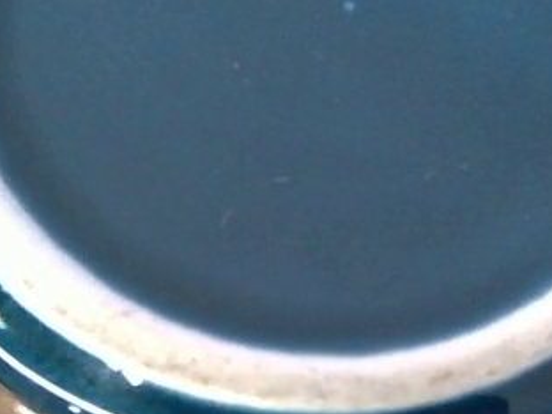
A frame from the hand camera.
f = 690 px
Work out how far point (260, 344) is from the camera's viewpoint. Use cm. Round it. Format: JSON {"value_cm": 6}
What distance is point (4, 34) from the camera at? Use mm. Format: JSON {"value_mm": 75}
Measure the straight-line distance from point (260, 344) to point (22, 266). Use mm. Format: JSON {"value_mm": 23}
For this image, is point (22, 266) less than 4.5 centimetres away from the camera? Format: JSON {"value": false}
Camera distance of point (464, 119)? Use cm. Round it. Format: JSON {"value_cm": 7}
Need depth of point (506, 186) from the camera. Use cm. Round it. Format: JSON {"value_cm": 7}
